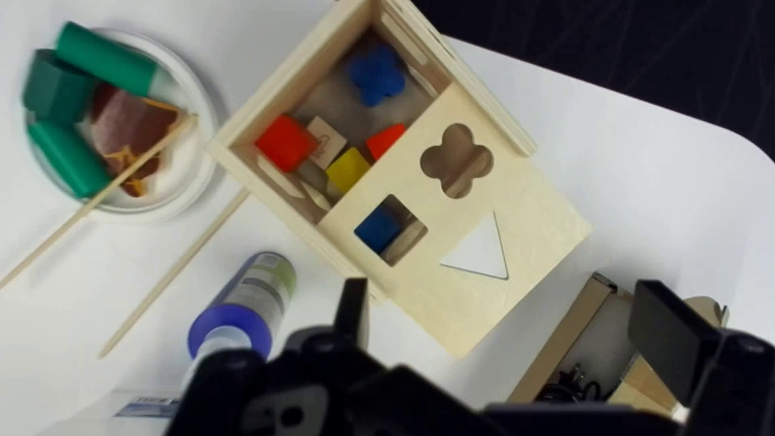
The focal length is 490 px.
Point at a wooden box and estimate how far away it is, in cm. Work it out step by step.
Location: (458, 301)
Endpoints: (287, 58), (535, 285)
Span in pixels = sqrt((535 - 287)**2 + (285 - 58)**2) = 336 px
Real span ~ 21.1 cm
Distance from the camera = focal length * real span / span in pixels = 490 * 21.1 / 336 = 30.8 cm
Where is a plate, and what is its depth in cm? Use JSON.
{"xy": [177, 185], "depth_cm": 39.7}
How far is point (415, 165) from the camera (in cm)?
29.4
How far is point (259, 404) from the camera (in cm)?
10.3
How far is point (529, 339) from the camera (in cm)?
47.7
